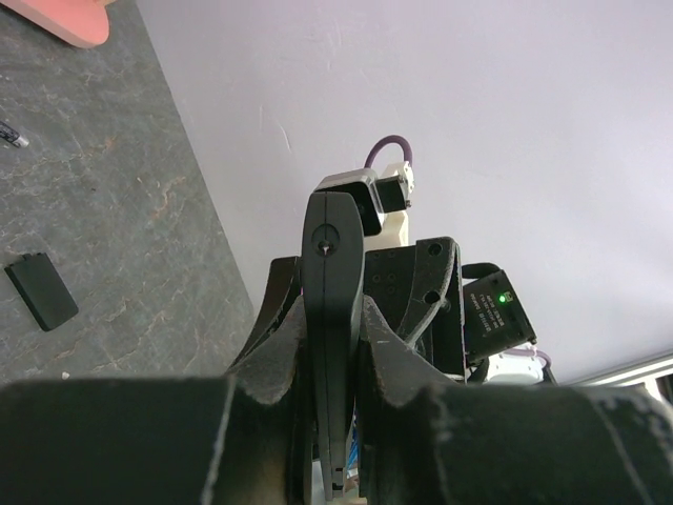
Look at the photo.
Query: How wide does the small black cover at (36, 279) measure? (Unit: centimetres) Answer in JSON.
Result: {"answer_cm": 3.4}
